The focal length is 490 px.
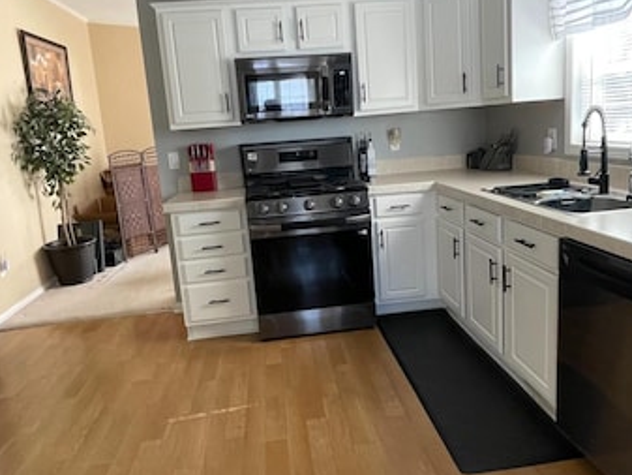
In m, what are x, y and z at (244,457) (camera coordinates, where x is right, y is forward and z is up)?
(-0.30, 2.15, -0.93)

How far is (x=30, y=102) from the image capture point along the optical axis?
4.38 metres

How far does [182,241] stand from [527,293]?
81.3 inches

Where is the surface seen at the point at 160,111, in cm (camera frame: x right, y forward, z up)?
(-113, 355, 92)

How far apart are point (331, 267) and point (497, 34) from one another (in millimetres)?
1764

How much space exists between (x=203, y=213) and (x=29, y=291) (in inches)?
89.8

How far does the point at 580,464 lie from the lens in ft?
6.34

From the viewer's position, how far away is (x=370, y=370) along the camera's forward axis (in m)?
2.76

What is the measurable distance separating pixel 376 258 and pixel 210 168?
52.2 inches

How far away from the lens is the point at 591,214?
6.05 feet

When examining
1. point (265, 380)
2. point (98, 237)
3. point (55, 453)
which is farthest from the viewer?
point (98, 237)

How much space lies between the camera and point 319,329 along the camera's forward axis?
128 inches

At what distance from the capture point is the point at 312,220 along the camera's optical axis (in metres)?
3.08

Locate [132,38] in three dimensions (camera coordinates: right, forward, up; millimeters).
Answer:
(-2457, 6519, 2680)

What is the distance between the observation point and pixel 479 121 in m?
3.81

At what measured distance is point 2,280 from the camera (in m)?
4.00

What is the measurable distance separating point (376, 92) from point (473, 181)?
36.2 inches

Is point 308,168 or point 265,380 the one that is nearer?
point 265,380

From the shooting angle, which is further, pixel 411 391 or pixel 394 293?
pixel 394 293

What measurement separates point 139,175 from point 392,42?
3396 millimetres

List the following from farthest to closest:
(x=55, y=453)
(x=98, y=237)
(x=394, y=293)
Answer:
(x=98, y=237) > (x=394, y=293) > (x=55, y=453)

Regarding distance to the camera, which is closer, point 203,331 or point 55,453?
point 55,453

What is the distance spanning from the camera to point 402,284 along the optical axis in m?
3.36
